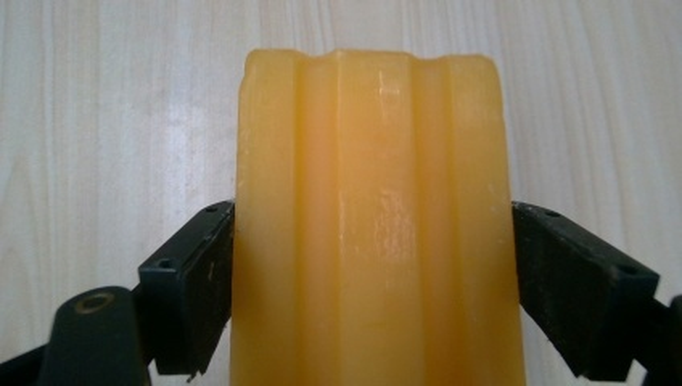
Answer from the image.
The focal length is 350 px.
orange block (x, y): (373, 200)
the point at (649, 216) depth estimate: 18 centimeters.
